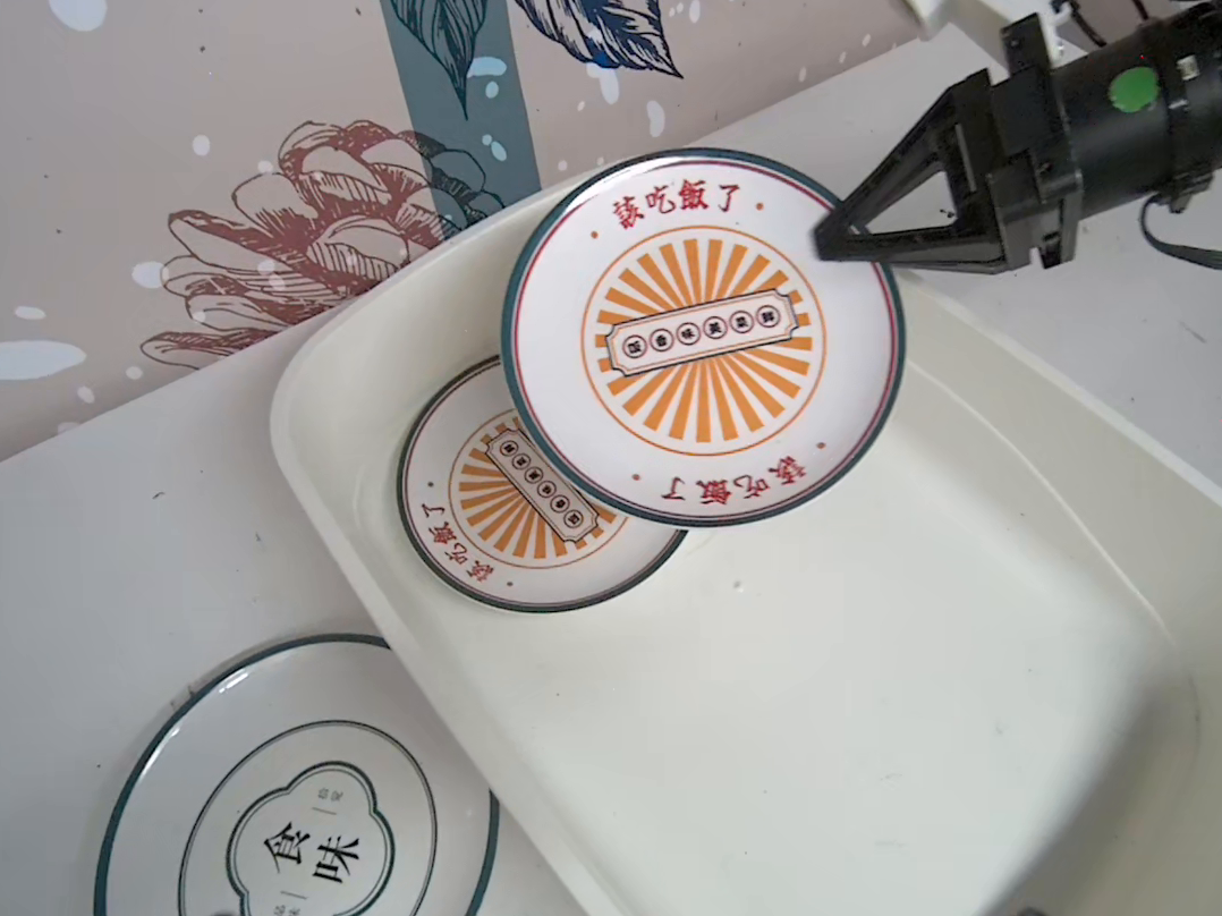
To bring the thin-rimmed plate seen at (305, 812) to the top plate seen at (706, 353), is the motion to the right or to the left in the image?
(A) left
(B) right
=> (B)
Assess: is the top plate seen at (706, 353) too wide for a finger spread of 10 inches?
(A) Yes
(B) No
=> (B)
Take the top plate seen at (706, 353) as the reference point: in the frame, is the thin-rimmed plate seen at (305, 812) up or down from it?
(A) up
(B) down
=> (B)
